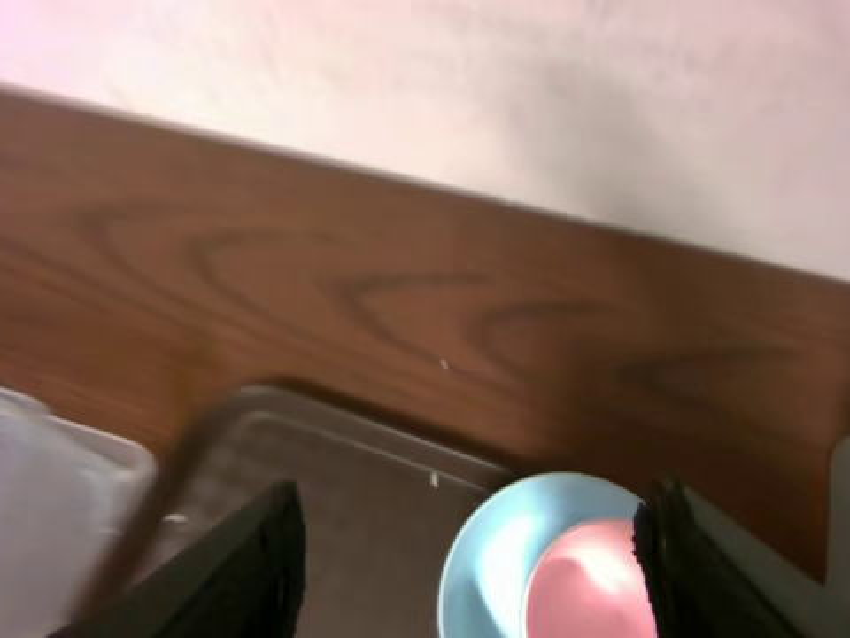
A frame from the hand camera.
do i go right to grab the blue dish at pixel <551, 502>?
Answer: yes
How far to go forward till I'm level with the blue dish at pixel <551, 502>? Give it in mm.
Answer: 149 millimetres
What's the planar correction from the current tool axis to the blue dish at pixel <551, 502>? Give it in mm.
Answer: right: 43 millimetres and down: 131 millimetres
